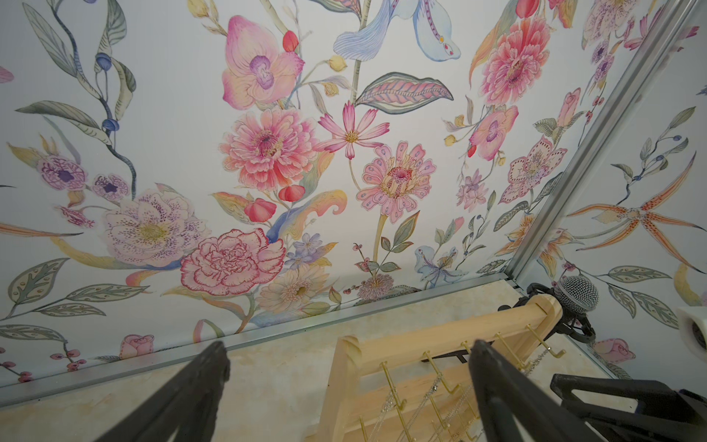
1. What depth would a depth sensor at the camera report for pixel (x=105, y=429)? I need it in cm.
Around 33.7 centimeters
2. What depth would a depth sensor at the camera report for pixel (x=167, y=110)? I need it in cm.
Around 27.1 centimeters
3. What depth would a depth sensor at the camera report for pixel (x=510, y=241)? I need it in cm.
Around 67.9 centimeters
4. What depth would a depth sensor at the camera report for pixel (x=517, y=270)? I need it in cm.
Around 74.3 centimeters
